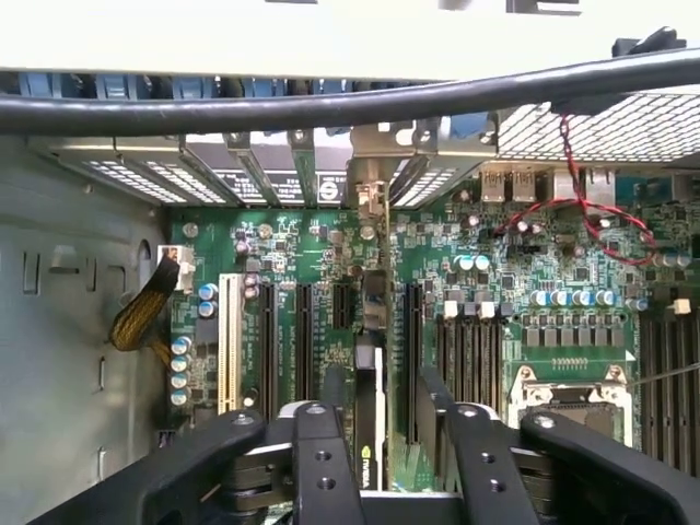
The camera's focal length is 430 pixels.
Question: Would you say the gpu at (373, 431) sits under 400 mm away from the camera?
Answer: yes

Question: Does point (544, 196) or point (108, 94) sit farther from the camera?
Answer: Between point (544, 196) and point (108, 94), the object deeper in the scene is point (544, 196).

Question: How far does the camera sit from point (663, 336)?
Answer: The estimated depth of point (663, 336) from the camera is 253 mm.

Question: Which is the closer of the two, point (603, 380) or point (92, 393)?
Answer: Between point (603, 380) and point (92, 393), the one that comes first in depth is point (92, 393).

